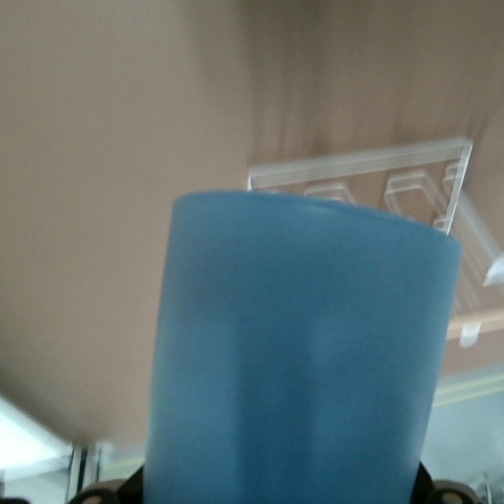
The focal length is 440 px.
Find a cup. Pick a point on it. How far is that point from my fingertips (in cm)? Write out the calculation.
Where the fingertips would meet: pixel (289, 445), depth ≈ 16.4 cm
Cup: pixel (297, 376), depth ≈ 12.4 cm
Forward = object depth - fingertip depth = 12.4 - 16.4 = -4.0 cm
Right of the fingertips ≈ 0.5 cm
Down from the fingertips ≈ -3.5 cm
Straight-line distance = √(forward² + right² + down²) = √((-4.0)² + 0.5² + (-3.5)²) = 5.3 cm
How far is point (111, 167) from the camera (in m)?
0.379
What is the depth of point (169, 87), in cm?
33.9
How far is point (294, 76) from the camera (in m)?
0.356
